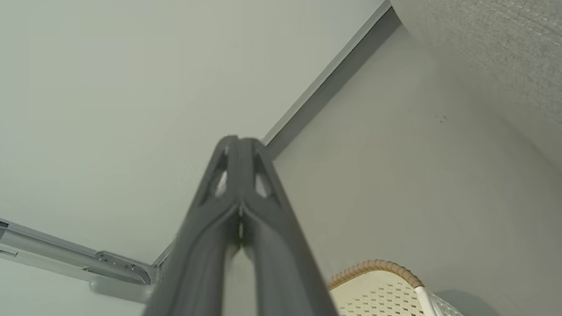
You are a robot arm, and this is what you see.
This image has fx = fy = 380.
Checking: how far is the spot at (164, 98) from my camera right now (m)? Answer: roughly 0.771 meters
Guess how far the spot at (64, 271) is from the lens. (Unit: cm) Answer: roughly 85.3 centimeters
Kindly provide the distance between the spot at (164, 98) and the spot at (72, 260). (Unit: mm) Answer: roughly 478 millimeters
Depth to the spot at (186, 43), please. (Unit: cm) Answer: roughly 71.0 centimeters
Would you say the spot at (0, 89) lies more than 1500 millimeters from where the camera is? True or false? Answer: false
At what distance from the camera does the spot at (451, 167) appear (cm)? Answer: roughly 60.6 centimeters
